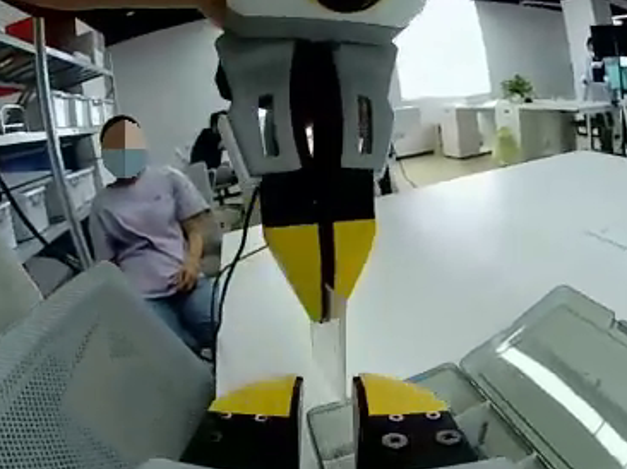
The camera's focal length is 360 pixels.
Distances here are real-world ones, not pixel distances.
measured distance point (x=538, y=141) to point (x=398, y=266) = 370.8cm
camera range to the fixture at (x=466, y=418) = 19.6cm
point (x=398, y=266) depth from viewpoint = 52.3cm
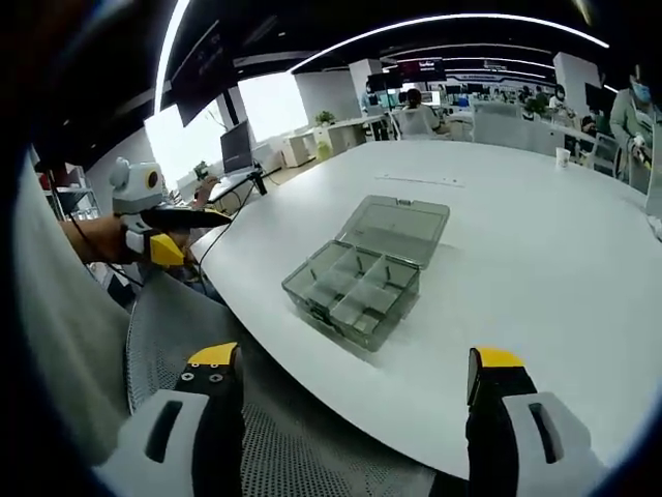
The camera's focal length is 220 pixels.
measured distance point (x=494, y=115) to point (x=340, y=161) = 86.1cm
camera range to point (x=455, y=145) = 88.8cm
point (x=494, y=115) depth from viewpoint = 75.0cm
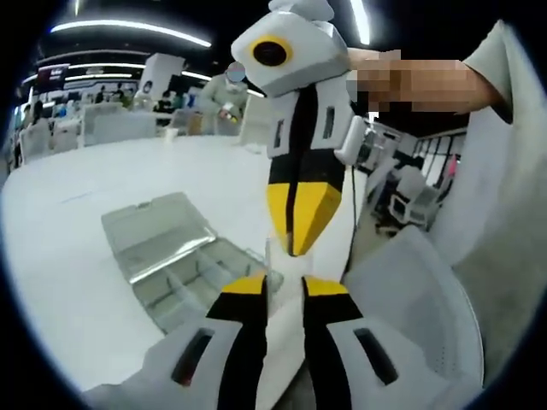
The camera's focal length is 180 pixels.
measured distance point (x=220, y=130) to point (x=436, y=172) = 438.6cm
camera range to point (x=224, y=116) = 134.2cm
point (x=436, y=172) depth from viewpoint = 301.0cm
